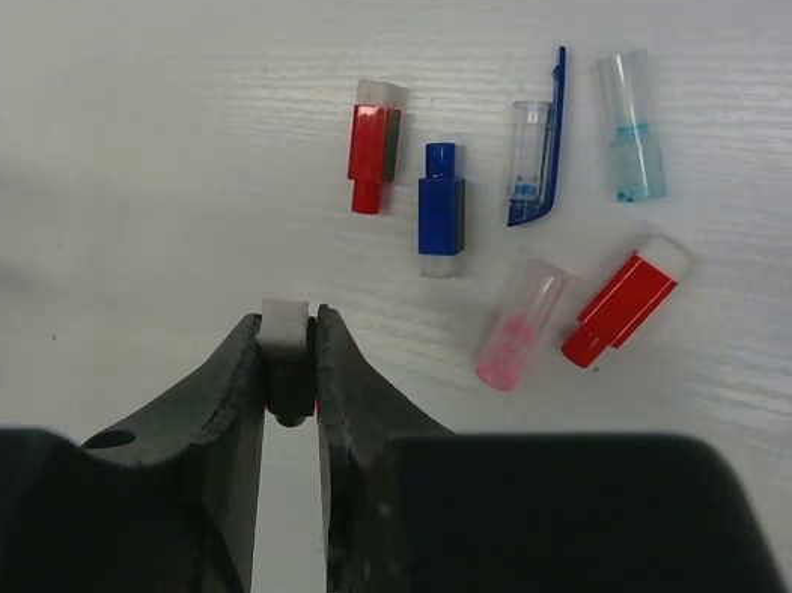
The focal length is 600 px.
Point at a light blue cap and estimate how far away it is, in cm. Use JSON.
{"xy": [627, 125], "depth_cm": 15.1}
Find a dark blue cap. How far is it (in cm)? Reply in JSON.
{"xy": [438, 205], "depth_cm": 17.1}
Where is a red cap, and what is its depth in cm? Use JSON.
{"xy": [371, 160], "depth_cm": 17.9}
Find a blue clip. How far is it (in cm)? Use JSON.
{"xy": [532, 160], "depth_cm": 16.5}
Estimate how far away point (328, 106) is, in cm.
19.6
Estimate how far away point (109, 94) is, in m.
0.240
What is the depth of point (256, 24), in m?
0.205
